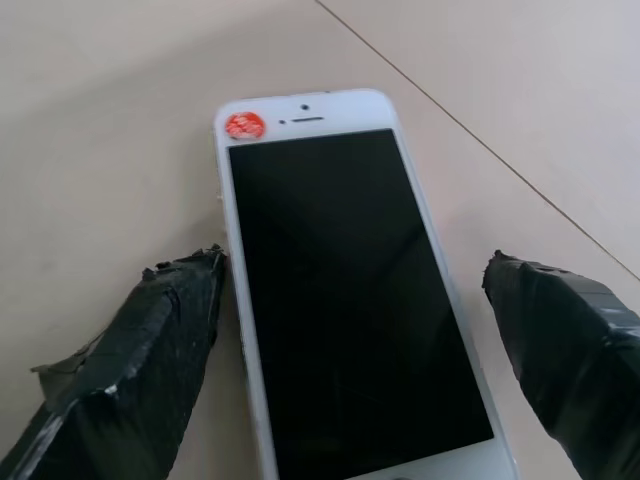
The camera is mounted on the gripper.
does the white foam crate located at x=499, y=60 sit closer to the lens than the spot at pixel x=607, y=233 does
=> not in the image
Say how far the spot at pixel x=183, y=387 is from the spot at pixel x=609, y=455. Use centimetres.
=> about 7.0 cm
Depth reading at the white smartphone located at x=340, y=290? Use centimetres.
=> about 9.3 cm
